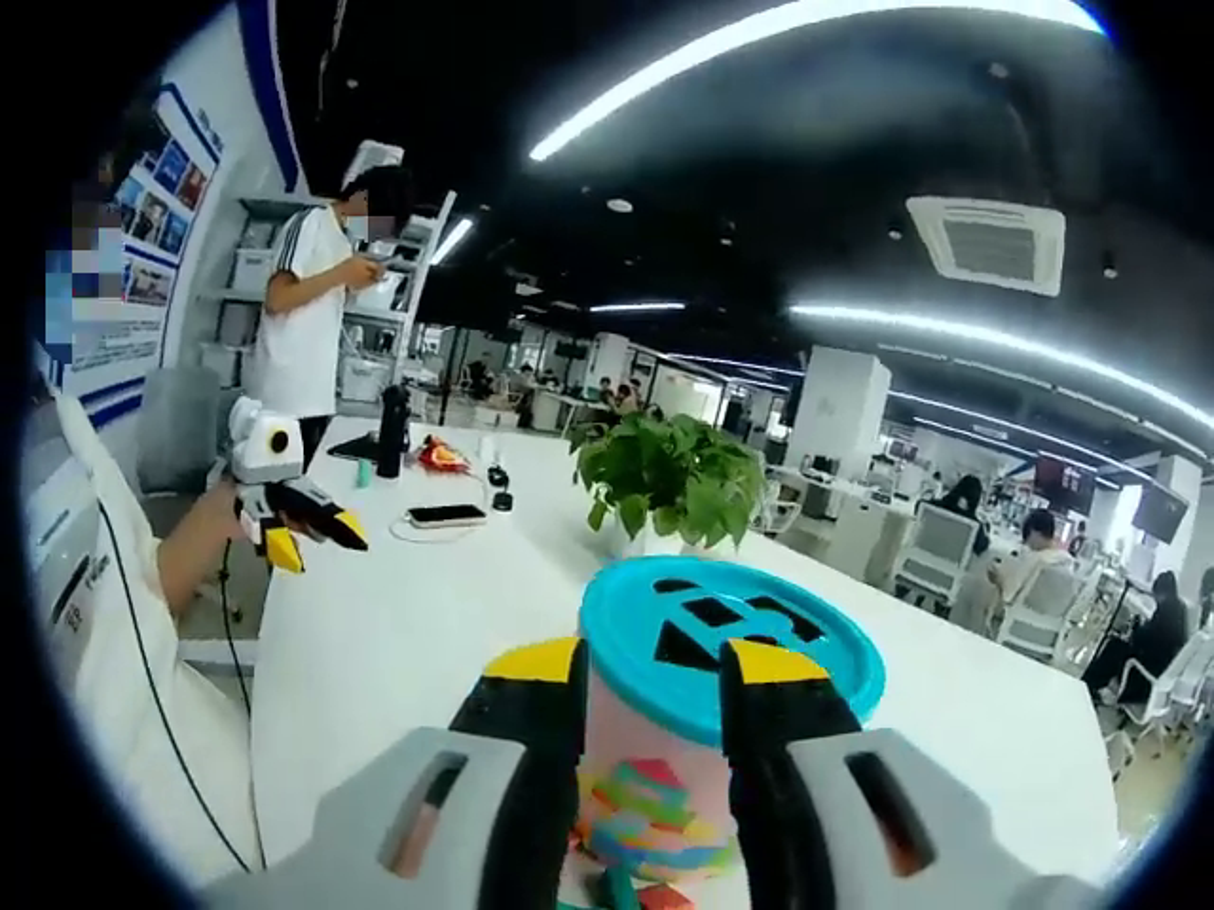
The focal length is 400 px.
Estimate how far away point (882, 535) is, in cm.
269.3
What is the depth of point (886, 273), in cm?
263.6
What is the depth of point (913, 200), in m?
1.394
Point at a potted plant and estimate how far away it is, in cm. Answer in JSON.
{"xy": [676, 482], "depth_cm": 66.0}
